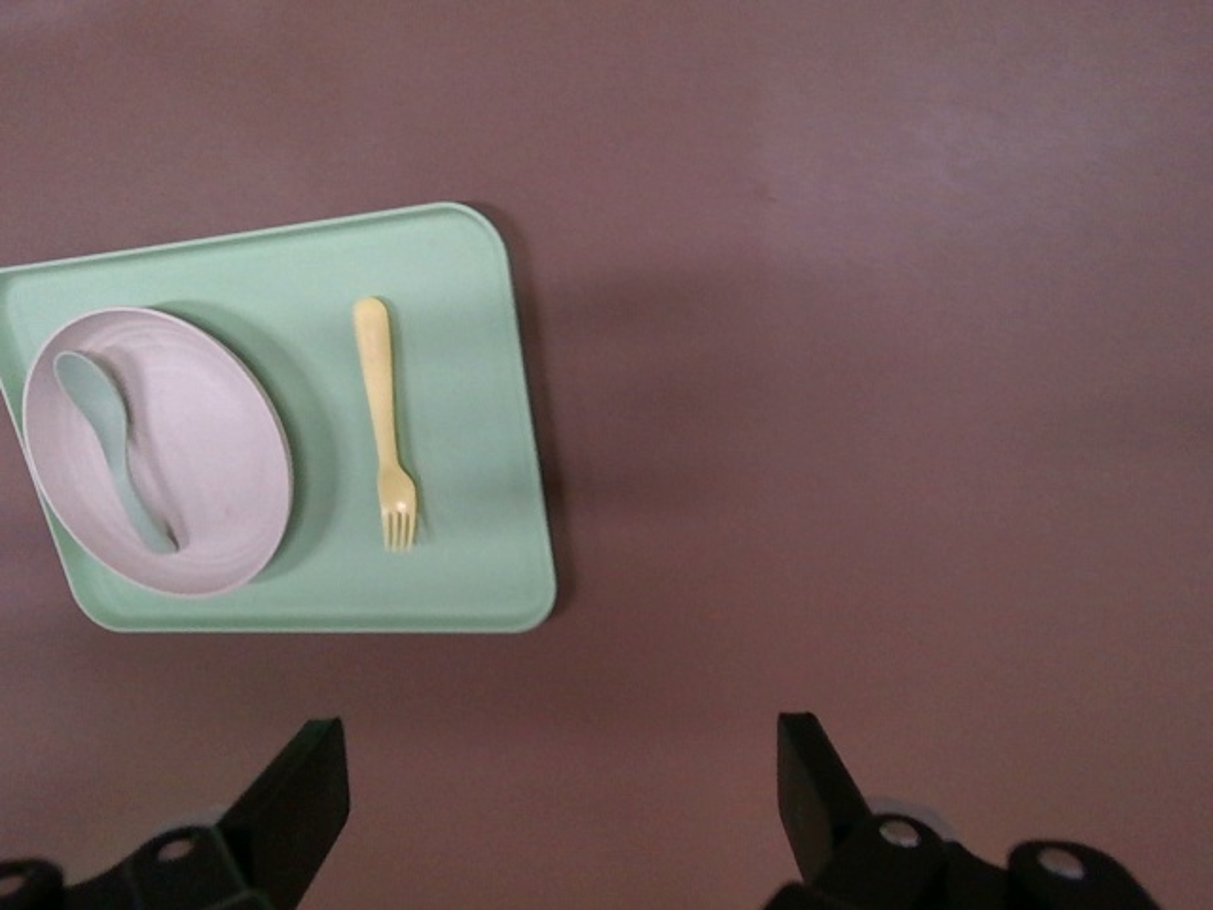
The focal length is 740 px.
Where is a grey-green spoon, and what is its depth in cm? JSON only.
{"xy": [86, 383], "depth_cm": 47.4}
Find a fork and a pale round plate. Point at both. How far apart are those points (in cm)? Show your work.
Fork: at (372, 330), depth ≈ 43.8 cm
Pale round plate: at (209, 440), depth ≈ 48.7 cm
Difference across the image ≈ 14.2 cm
Depth difference = 48.7 − 43.8 = 4.9 cm
Total distance = √(difference across the image² + depth difference²) = √(14.2² + 4.9²) = 15.0 cm
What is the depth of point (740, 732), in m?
0.474
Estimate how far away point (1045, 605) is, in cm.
41.0
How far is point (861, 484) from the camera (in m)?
0.412
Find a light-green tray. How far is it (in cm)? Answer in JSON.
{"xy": [275, 292], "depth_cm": 44.8}
